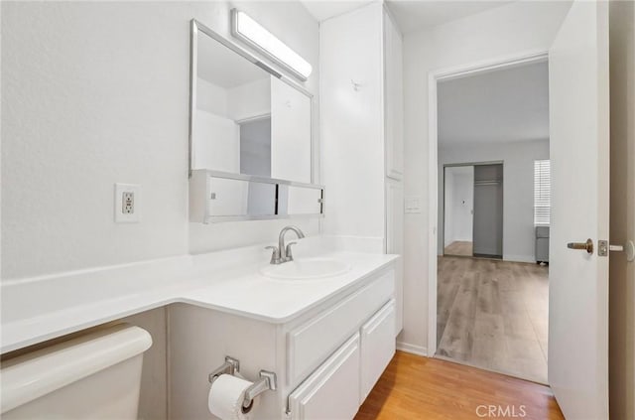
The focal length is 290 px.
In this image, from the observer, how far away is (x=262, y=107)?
4.99 ft

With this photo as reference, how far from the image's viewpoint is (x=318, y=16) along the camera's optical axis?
199 cm

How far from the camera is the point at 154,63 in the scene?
1.03 m

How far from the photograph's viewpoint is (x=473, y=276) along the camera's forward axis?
4.33 m

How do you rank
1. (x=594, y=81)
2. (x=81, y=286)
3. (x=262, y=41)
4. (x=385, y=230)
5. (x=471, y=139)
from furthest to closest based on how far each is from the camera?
(x=471, y=139)
(x=385, y=230)
(x=262, y=41)
(x=594, y=81)
(x=81, y=286)

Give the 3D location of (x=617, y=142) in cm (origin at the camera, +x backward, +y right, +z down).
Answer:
(-120, 125, -28)

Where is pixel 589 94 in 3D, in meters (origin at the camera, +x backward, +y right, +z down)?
(-1.16, 1.09, -0.46)

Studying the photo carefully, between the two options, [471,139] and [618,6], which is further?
[471,139]

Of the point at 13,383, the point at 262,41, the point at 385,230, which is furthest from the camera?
the point at 385,230

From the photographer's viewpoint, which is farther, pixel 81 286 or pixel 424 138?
pixel 424 138

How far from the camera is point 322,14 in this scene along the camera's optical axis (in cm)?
197

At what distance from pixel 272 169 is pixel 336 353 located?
0.96 m

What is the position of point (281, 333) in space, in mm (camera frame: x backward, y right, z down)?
(-810, -102, 346)

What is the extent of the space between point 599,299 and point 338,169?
142 centimetres

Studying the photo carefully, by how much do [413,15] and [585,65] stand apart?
121cm

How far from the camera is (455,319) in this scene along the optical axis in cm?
270

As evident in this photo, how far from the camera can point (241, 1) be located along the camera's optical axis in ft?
4.61

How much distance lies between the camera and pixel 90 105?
2.84ft

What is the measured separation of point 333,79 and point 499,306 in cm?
282

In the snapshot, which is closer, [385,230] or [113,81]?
[113,81]

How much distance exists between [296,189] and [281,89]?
1.90 ft

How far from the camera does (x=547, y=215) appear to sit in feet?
17.5

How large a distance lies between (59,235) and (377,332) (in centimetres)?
134
